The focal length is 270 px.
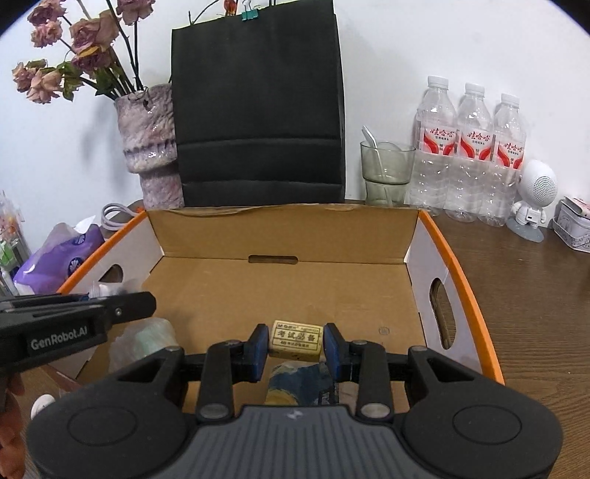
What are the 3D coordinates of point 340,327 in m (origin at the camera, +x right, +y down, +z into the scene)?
(0.039, 0.054, 0.232)

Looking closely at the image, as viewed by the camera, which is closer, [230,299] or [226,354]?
[226,354]

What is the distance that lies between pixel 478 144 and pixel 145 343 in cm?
45.8

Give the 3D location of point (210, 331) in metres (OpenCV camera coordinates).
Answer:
(-0.078, 0.060, 0.236)

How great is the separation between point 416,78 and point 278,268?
35.9 centimetres

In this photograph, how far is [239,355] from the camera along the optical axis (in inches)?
3.82

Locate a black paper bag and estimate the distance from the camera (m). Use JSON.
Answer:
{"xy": [258, 110], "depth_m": 0.318}

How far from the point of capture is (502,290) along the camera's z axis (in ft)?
0.816

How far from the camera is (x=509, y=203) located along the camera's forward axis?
0.349 m

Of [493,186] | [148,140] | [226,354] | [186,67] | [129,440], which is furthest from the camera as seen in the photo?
[148,140]

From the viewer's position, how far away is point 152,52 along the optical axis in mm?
368

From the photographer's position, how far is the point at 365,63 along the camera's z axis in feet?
1.079

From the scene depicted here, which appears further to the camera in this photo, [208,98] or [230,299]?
[208,98]

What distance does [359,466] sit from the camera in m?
0.039

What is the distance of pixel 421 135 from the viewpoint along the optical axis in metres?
0.335

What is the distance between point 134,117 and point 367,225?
0.399m

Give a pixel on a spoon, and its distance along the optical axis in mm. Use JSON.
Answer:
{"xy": [370, 137], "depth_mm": 401}

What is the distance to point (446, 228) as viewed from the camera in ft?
1.200

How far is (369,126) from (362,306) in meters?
0.305

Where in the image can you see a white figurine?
(533, 199)
